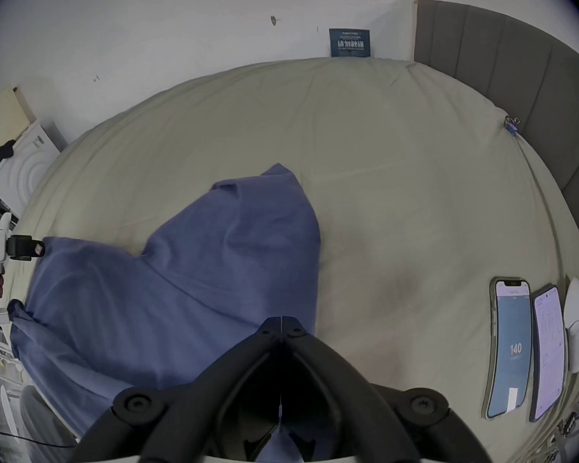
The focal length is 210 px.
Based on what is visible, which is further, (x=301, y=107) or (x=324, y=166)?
(x=301, y=107)

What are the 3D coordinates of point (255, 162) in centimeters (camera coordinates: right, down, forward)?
(-4.5, -9.4, 26.9)

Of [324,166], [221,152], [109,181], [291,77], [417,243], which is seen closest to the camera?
[417,243]

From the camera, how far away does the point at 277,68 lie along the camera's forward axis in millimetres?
544

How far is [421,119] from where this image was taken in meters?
0.27

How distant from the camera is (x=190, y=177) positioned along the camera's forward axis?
0.901 feet

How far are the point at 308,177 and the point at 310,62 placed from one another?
0.59m

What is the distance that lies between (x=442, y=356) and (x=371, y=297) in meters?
0.09

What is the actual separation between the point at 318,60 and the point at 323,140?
56.6 centimetres

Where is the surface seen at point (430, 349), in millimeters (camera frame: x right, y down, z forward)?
(119, 98, 130)

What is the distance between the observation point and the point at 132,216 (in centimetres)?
25.5

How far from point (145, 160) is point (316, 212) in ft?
1.17

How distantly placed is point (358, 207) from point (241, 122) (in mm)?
270

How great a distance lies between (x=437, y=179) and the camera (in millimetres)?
211

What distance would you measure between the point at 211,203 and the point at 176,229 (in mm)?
52

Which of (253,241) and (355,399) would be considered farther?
(253,241)

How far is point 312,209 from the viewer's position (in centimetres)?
21.3

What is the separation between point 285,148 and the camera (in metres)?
0.28

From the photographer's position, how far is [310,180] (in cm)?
23.6

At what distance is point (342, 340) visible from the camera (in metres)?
0.15

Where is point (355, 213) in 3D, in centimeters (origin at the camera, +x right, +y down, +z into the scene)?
(6.7, -1.9, 20.6)

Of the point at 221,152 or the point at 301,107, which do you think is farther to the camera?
the point at 301,107

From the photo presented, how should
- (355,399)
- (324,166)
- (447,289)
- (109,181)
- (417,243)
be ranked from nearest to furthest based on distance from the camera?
(355,399)
(447,289)
(417,243)
(324,166)
(109,181)
